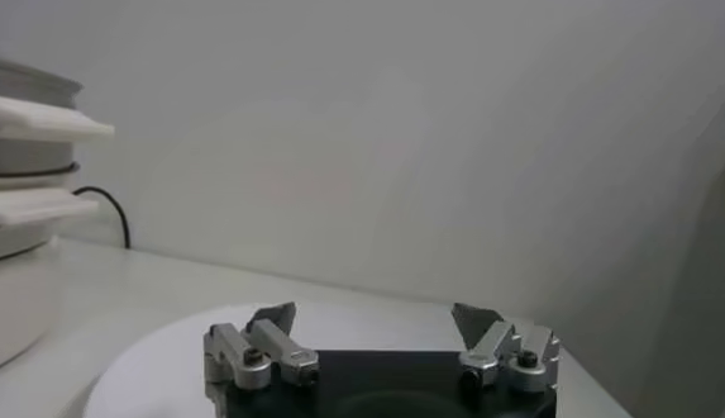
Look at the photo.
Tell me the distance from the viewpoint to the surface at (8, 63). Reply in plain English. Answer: Looks like 0.258 m.
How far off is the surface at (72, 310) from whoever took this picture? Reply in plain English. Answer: 0.404 m.
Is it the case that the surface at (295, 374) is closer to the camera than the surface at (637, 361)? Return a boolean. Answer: true
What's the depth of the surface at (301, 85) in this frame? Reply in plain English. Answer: Somewhere near 0.578 m.
